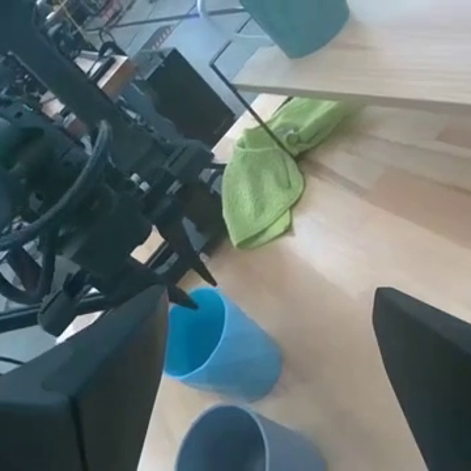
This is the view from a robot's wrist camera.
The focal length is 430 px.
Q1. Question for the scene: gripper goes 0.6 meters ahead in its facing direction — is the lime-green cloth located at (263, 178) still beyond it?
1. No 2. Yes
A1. 1

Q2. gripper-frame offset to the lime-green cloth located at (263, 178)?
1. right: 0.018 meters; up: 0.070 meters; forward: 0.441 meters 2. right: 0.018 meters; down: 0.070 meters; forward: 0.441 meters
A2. 2

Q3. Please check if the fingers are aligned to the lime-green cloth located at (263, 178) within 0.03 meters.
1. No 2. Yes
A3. 1

